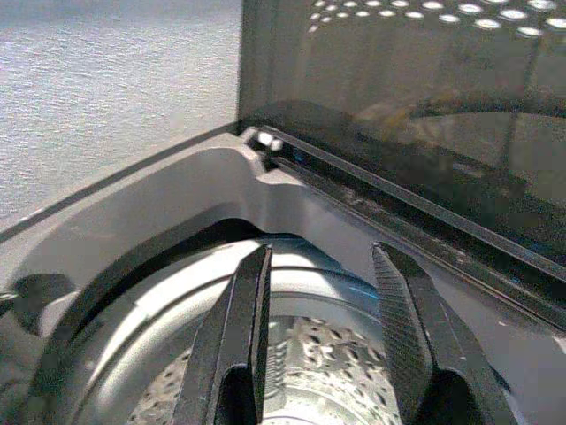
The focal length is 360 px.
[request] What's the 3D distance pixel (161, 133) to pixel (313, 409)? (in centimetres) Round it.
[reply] about 48 cm
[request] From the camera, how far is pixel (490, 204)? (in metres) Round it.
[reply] about 0.23 m
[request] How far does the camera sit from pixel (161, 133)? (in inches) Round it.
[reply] about 19 in
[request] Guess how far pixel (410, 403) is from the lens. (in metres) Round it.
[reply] about 0.07 m
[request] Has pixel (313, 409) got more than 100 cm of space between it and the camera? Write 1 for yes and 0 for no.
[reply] 0
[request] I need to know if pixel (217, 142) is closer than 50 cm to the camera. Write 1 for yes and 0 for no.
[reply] 1
